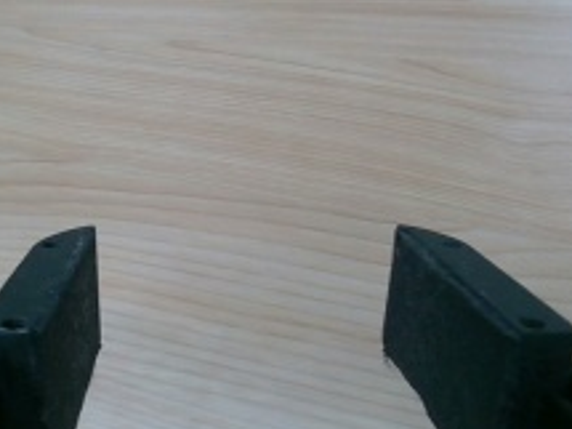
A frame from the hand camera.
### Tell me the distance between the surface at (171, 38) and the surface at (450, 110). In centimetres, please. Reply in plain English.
Straight-line distance, the surface at (171, 38) to the surface at (450, 110): 14.4 centimetres.

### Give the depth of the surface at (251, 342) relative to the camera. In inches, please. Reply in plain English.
Measured from the camera, the surface at (251, 342) is 7.3 inches away.

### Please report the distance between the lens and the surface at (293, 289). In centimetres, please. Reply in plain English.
The surface at (293, 289) is at a depth of 19.9 centimetres.

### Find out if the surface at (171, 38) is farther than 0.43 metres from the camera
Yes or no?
no

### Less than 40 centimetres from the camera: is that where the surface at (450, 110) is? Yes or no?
yes

